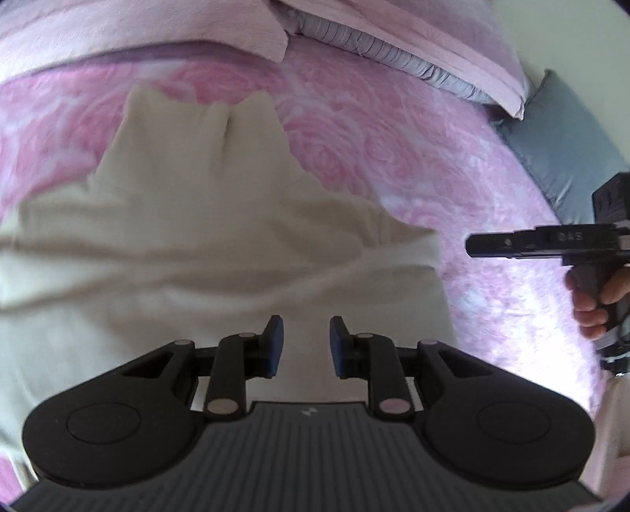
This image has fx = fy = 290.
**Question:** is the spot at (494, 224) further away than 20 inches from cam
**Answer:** Nope.

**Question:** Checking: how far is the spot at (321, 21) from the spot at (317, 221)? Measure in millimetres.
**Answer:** 347 millimetres.

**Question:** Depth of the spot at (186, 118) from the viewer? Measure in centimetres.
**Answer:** 22.2 centimetres.

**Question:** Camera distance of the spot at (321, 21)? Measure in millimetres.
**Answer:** 341 millimetres.

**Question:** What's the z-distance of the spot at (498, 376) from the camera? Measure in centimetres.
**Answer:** 6.3 centimetres.

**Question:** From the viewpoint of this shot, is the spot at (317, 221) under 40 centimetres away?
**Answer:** Yep.

